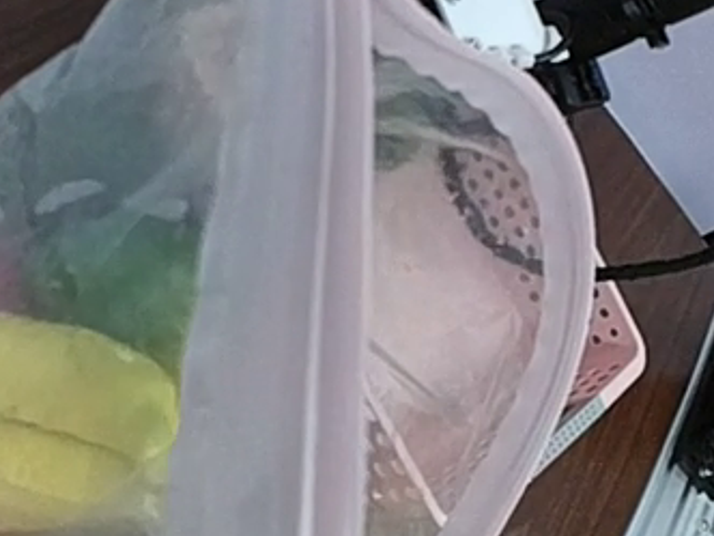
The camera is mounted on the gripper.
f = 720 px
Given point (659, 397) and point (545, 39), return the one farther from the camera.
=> point (659, 397)
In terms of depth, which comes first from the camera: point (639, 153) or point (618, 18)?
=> point (618, 18)
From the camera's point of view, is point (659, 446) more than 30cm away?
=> Yes.
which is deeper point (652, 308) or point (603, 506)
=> point (652, 308)
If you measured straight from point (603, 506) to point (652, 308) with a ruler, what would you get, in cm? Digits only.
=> 19.5
